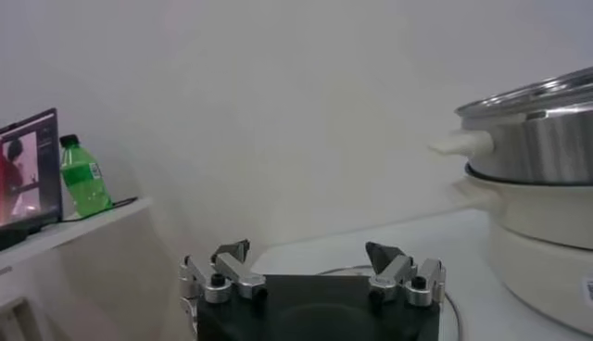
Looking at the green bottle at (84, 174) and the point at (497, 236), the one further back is the green bottle at (84, 174).
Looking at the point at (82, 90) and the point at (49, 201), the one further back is the point at (82, 90).
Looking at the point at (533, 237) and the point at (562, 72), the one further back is the point at (562, 72).
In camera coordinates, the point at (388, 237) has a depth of 23.6 inches.
